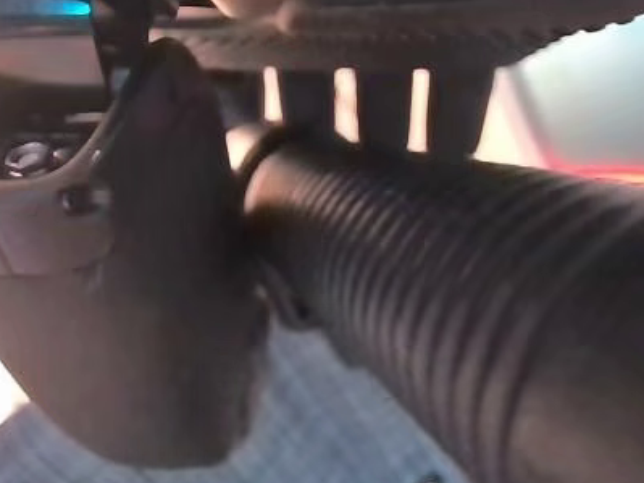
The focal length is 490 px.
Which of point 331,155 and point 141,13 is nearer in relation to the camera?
point 141,13

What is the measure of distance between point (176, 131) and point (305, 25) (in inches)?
0.88

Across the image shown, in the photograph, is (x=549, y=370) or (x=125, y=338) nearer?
(x=549, y=370)

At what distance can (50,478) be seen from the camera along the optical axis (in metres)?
0.118

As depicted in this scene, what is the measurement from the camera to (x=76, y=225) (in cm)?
5.6

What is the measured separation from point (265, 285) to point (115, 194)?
3.8cm

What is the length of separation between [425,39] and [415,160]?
0.017 meters

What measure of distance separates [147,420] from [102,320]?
0.021m

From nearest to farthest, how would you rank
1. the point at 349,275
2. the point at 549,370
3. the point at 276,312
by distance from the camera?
1. the point at 549,370
2. the point at 349,275
3. the point at 276,312

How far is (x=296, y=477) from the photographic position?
0.519 ft

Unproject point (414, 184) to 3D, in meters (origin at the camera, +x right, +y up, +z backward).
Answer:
(0.013, 0.008, -0.067)

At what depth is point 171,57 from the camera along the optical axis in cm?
6.3

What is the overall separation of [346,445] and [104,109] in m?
0.141

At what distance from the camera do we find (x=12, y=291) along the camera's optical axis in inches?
2.40

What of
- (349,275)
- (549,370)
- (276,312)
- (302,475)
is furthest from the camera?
(302,475)

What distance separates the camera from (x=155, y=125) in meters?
0.061

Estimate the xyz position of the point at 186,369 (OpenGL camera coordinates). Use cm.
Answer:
(-2.1, -2.0, -7.6)

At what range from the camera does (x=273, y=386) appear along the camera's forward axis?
0.500ft

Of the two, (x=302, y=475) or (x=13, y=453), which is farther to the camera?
(x=302, y=475)

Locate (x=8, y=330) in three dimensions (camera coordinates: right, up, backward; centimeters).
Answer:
(-4.1, -1.2, -6.5)

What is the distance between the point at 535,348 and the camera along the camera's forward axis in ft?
0.150

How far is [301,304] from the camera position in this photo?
0.286ft
